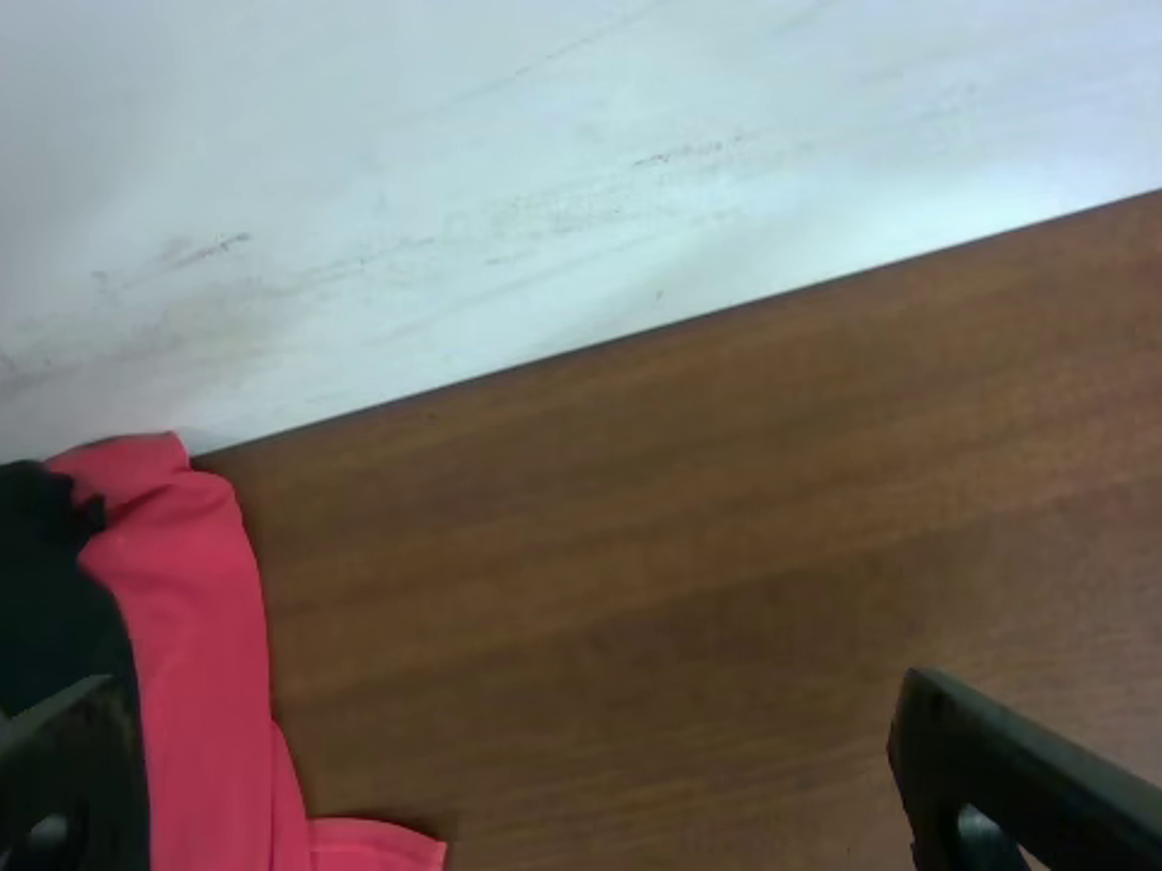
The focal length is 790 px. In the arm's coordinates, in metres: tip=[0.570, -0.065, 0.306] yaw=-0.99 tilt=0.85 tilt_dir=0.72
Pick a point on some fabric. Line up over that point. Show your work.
Fabric: at (168, 557)
Where the gripper would land: (616, 745)
Gap right in the image ≈ -0.236 m
Gap up in the image ≈ 0.094 m
Image right, in the arm's axes = (cos(yaw), sin(yaw)) = (cos(-0.99), sin(-0.99)) = (0.549, -0.836)
Image up, in the arm's axes = (-sin(yaw), cos(yaw)) = (0.836, 0.549)
Move = gap right · image right + gap up · image up = -0.236 · (0.549, -0.836) + 0.094 · (0.836, 0.549) = (-0.051, 0.249) m
Target = tip + move = (0.570, -0.065) + (-0.051, 0.249) = (0.519, 0.184) m
Distance to move = √((-0.051)² + 0.249²) = 0.254 m
Lined up before moving (within 0.02 m)? 0.254 ≥ 0.02, so no
